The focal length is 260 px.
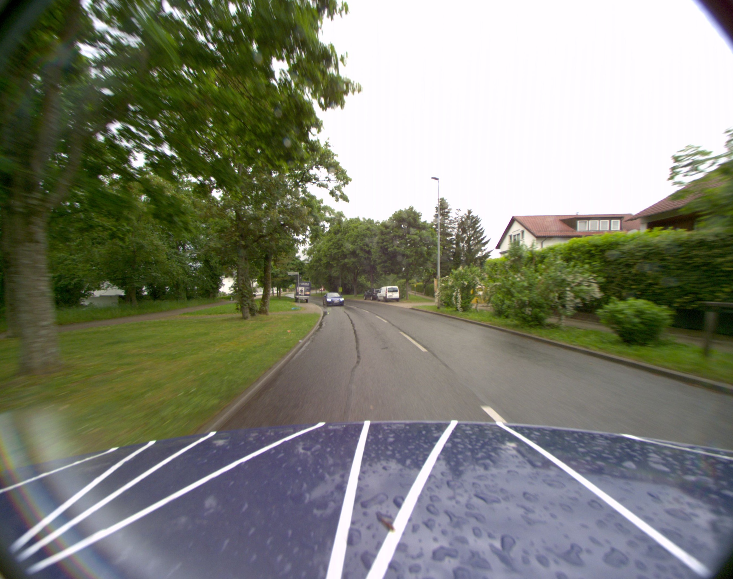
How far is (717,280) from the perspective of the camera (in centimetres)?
604

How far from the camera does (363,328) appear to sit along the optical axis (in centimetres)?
1140

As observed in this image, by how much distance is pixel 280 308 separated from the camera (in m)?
21.8

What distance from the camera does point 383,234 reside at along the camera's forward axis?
29.4 meters

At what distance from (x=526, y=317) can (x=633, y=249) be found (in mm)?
3785

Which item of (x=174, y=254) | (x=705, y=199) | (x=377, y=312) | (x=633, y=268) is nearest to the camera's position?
(x=705, y=199)

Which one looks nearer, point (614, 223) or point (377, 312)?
point (377, 312)

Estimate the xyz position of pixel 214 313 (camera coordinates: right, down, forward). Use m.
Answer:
(-11.33, 1.53, 19.03)

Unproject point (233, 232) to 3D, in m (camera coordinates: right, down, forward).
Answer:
(-6.29, -2.79, 12.06)

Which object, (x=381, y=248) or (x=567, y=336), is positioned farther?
(x=381, y=248)

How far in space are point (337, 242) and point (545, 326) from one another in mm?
37043

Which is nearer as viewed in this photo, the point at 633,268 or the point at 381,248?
the point at 633,268

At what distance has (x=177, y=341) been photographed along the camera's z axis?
775 cm

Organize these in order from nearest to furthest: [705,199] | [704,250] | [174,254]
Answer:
[705,199]
[704,250]
[174,254]

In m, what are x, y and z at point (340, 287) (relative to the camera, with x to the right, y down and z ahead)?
(-6.20, -1.12, 57.08)

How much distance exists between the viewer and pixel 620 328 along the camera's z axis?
5842 millimetres

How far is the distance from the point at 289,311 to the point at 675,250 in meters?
19.7

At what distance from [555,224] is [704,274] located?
3013cm

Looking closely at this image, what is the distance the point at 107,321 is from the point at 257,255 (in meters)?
10.9

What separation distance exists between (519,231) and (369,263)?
820 inches

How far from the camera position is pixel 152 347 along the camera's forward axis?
23.3ft

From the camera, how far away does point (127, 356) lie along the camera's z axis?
6.06 m

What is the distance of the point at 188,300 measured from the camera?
32.5 metres
